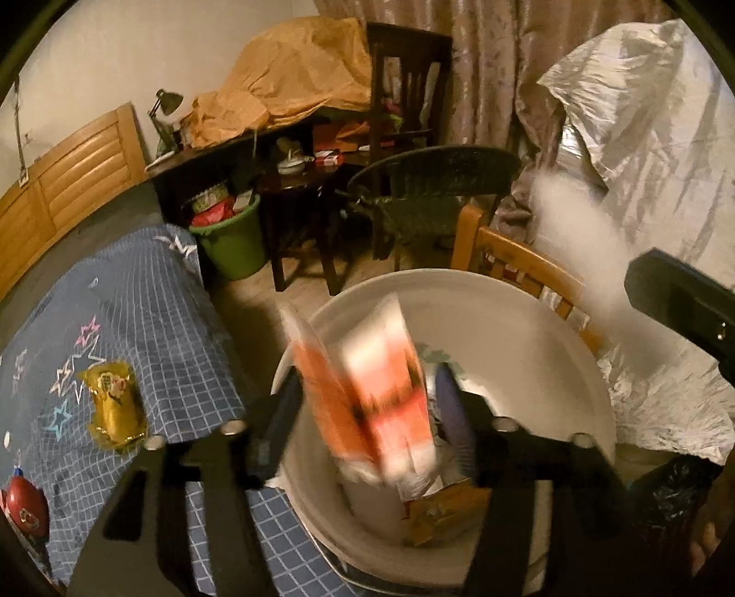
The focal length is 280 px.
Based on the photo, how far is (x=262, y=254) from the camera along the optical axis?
1.182 meters

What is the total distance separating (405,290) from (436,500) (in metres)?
0.233

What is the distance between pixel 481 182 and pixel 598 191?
0.994ft

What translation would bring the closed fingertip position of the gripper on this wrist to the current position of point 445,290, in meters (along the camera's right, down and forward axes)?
(0.072, -0.047, 0.131)

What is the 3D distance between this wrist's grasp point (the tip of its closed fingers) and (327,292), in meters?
0.965

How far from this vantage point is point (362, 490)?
0.275 metres

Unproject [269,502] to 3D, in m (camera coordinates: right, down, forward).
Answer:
(-0.067, 0.132, 0.144)

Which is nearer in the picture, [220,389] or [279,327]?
[220,389]

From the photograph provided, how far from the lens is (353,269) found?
1.176 m

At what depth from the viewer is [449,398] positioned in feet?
0.314

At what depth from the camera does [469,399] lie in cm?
8.9

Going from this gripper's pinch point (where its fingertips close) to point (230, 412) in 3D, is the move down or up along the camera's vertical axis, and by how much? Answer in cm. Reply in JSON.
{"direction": "down", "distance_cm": 5.6}

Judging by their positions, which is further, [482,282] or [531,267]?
[531,267]

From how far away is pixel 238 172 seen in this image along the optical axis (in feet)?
3.432

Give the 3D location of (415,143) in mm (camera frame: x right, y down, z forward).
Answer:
(205, -721, 1108)

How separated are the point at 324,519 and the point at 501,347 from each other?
22.4 centimetres

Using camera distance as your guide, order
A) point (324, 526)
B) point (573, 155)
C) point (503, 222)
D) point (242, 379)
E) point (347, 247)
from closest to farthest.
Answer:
1. point (324, 526)
2. point (242, 379)
3. point (573, 155)
4. point (503, 222)
5. point (347, 247)

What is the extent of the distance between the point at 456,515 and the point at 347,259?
43.35 inches

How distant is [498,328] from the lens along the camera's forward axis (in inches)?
10.06

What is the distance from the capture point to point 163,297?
0.316 m

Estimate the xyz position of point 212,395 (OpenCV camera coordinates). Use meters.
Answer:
(-0.138, 0.080, 0.211)

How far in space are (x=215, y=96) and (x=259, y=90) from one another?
0.264 meters

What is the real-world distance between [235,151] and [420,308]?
114.5 cm

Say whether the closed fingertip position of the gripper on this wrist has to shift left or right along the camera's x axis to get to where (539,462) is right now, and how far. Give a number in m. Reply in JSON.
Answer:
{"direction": "right", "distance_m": 0.047}

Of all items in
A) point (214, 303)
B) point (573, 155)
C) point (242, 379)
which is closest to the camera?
point (242, 379)

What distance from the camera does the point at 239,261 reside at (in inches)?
43.41

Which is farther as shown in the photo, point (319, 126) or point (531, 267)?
point (319, 126)
